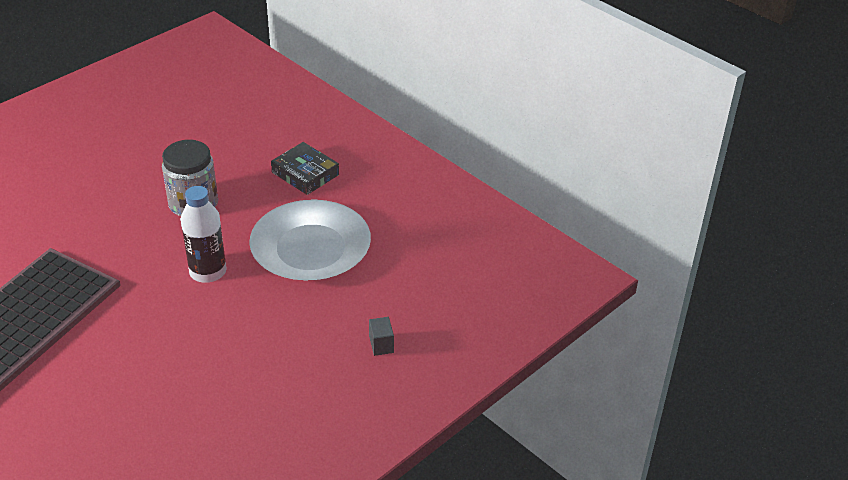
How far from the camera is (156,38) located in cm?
208.6

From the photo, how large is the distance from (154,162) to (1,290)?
344 millimetres

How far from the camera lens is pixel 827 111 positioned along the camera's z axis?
3.24 m

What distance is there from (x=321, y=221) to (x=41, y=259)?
1.321 ft

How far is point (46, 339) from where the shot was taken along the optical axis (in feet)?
4.95

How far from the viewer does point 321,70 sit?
7.326ft

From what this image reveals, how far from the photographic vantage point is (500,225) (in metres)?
1.72

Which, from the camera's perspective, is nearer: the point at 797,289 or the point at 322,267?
the point at 322,267

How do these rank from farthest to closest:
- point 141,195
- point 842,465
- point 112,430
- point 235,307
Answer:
1. point 842,465
2. point 141,195
3. point 235,307
4. point 112,430

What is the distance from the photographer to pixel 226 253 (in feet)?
5.45

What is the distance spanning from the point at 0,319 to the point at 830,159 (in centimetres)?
228.6

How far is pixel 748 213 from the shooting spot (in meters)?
2.90

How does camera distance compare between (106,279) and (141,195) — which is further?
(141,195)

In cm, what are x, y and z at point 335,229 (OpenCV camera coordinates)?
(-13.1, -1.6, 169.7)

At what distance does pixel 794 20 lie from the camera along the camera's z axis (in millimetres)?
3602

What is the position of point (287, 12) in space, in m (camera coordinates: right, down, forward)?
(-0.265, -0.442, 2.225)

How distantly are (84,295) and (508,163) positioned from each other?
0.74 meters

